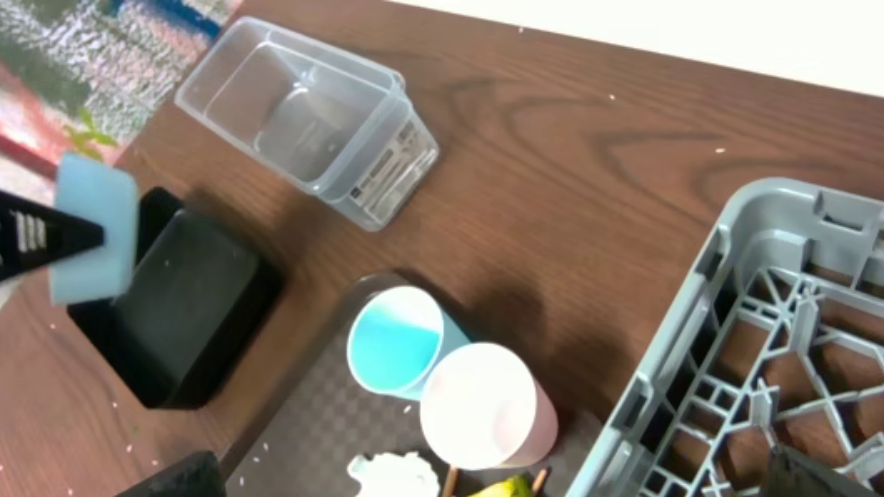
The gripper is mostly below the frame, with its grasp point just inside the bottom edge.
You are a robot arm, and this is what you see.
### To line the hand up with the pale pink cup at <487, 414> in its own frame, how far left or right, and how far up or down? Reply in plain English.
Go 0.6 cm left and 15.0 cm down.

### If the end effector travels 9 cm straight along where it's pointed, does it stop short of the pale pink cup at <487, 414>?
Yes

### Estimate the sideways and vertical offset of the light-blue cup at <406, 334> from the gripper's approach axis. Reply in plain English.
You'd move 6.9 cm left and 12.3 cm down.

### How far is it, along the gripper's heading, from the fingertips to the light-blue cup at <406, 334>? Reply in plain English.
Still 28.6 cm.

